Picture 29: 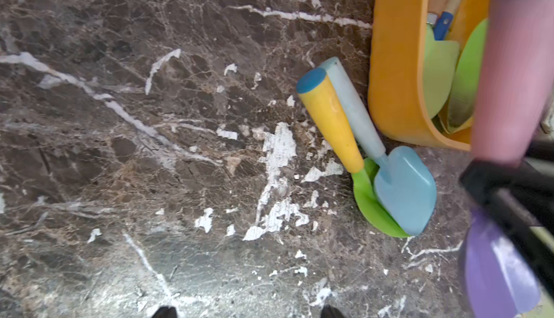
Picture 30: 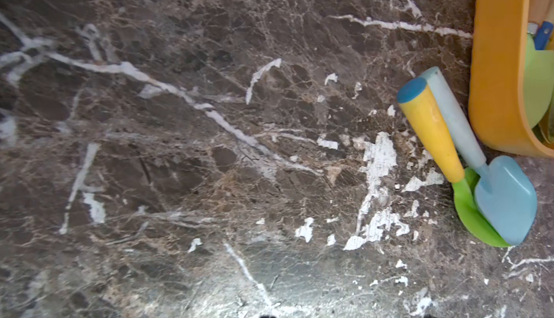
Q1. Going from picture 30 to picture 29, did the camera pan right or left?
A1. Right.

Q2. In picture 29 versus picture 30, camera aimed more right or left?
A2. Right.

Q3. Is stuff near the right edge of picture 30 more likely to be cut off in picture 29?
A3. No.

